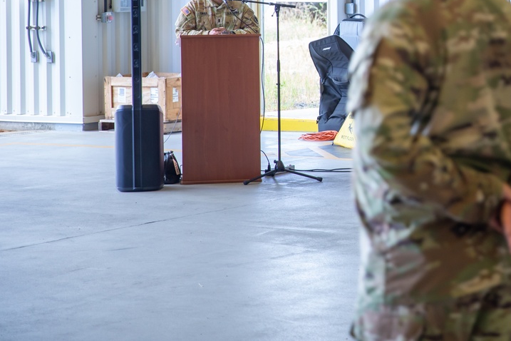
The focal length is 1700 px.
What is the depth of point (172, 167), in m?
14.654
